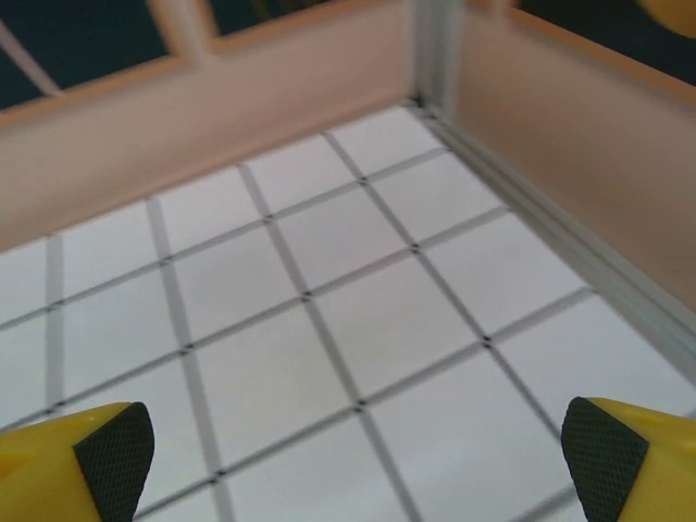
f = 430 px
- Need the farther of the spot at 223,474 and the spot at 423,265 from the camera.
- The spot at 423,265 is further away.
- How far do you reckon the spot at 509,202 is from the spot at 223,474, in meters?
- They're about 0.318 m apart.
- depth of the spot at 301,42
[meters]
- Around 0.438 m.
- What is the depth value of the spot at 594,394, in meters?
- It's roughly 0.273 m from the lens.
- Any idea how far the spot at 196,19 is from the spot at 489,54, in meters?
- approx 0.284 m
